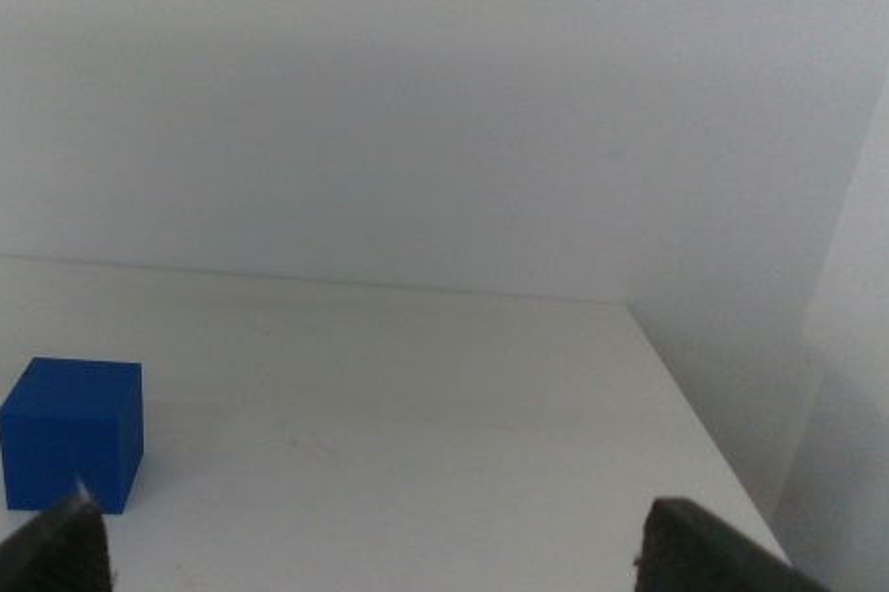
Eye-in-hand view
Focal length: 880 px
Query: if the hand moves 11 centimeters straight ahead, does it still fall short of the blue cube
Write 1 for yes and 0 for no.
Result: 1
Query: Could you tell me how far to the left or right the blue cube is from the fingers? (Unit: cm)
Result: Left: 11.7 centimeters
